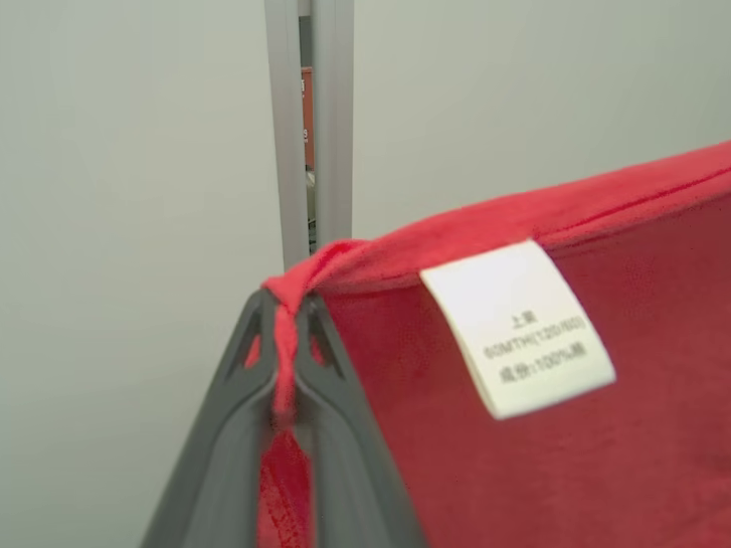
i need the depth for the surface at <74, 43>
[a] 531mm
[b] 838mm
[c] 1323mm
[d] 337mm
[d]

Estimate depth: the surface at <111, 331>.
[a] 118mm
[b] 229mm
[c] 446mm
[c]

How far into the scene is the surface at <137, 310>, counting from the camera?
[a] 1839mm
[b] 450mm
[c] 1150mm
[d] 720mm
[b]

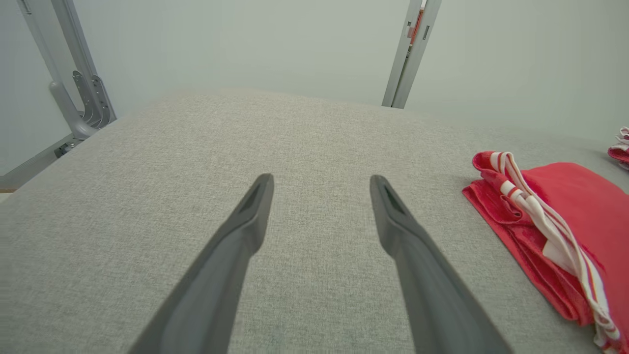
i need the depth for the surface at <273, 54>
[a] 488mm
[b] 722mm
[b]

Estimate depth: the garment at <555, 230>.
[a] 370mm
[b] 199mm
[b]

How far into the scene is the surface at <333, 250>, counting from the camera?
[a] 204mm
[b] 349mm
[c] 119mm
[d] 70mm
[a]

